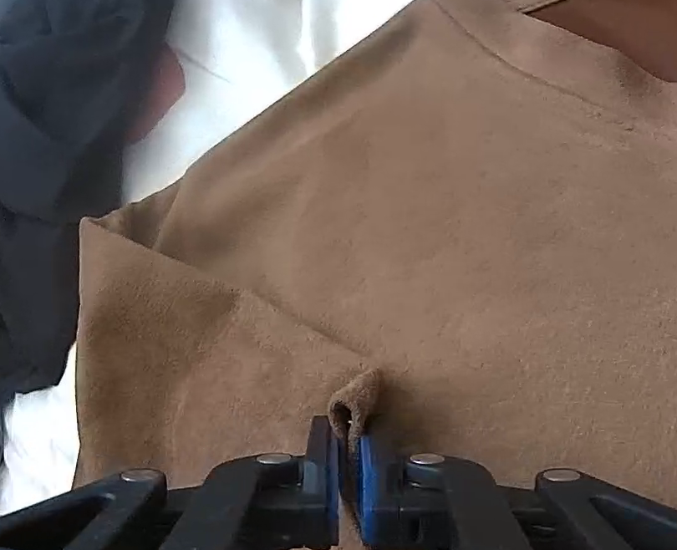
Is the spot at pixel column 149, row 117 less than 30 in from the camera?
Yes.

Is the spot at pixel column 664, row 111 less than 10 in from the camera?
Yes.

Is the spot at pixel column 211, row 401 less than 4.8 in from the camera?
No.

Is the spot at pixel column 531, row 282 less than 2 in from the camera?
No.

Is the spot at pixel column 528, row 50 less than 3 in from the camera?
No.

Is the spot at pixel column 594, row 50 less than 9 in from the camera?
Yes.

